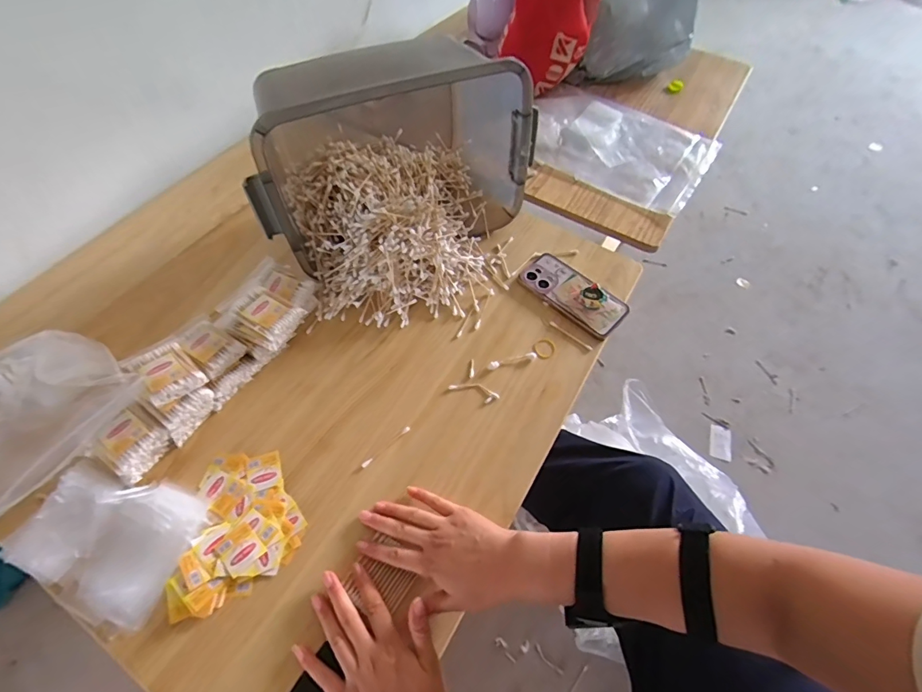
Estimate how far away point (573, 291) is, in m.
0.650
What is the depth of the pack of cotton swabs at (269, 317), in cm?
57.4
